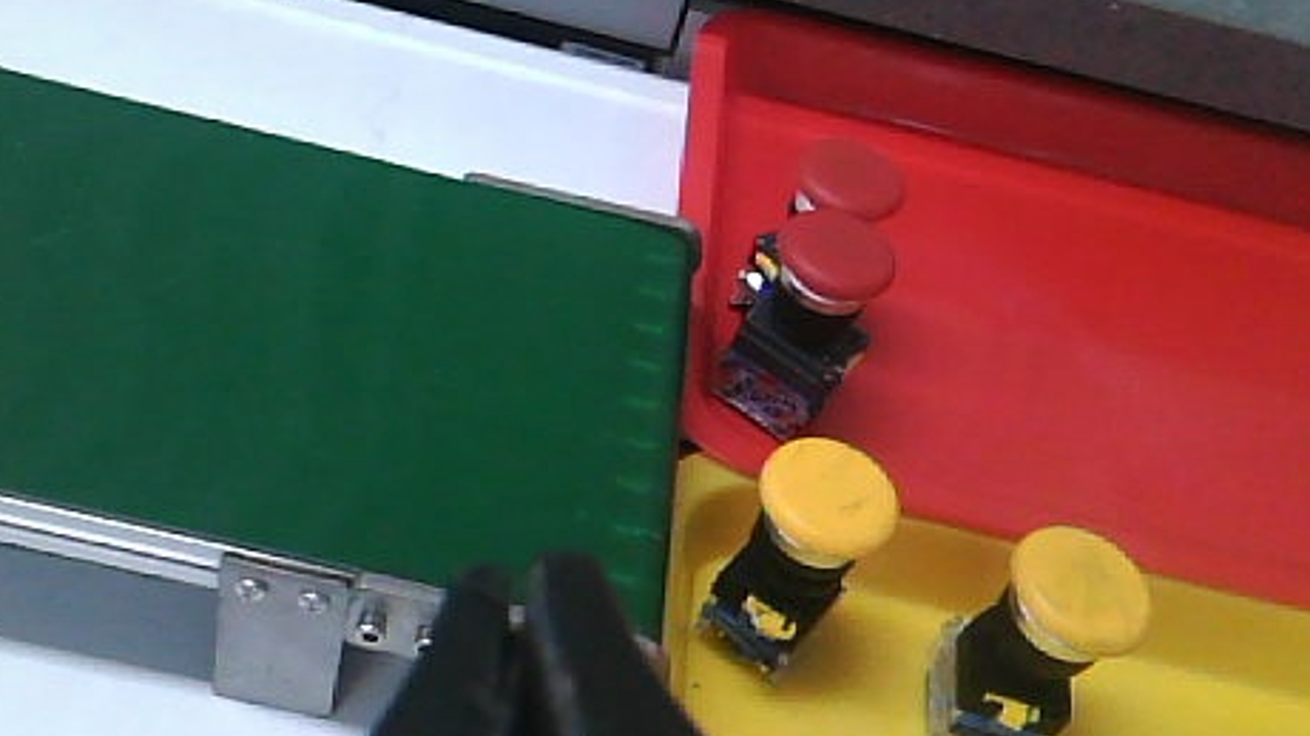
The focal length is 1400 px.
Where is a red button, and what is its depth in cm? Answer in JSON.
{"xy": [845, 174], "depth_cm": 46.6}
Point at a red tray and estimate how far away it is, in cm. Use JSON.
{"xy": [1155, 331], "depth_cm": 55.4}
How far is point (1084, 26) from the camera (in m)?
0.56
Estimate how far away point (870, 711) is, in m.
0.42
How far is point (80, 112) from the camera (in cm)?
43.3
